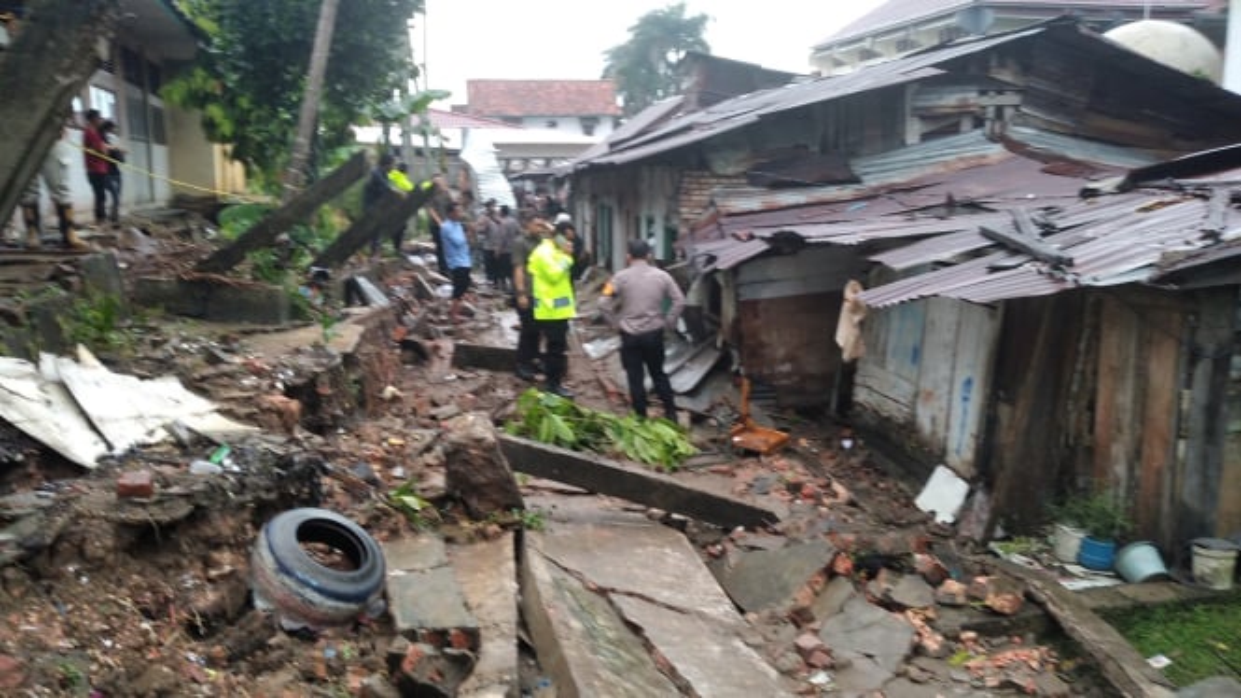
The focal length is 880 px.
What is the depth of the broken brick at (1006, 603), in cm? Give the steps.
Opposite edges: (983, 600), (1023, 605)
Real span ~ 25.1 cm
Apparent span = sqrt((1023 - 983)**2 + (605 - 600)**2) = 40 px
Depth = focal length * real span / apparent span = 880 * 25.1 / 40 = 552.2 cm
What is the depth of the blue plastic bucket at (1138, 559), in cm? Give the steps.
Opposite edges: (1115, 567), (1166, 567)
Real span ~ 33.1 cm
Apparent span = 1166 - 1115 = 51 px
Depth = focal length * real span / apparent span = 880 * 33.1 / 51 = 571.1 cm
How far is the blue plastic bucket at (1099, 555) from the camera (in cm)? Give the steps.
Opposite edges: (1078, 550), (1115, 559)
Real span ~ 25.4 cm
Apparent span = sqrt((1115 - 1078)**2 + (559 - 550)**2) = 38 px
Depth = focal length * real span / apparent span = 880 * 25.4 / 38 = 588.2 cm
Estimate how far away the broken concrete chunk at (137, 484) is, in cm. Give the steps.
Opposite edges: (116, 483), (154, 483)
Real span ~ 17.9 cm
Apparent span = 154 - 116 = 38 px
Depth = focal length * real span / apparent span = 880 * 17.9 / 38 = 414.5 cm
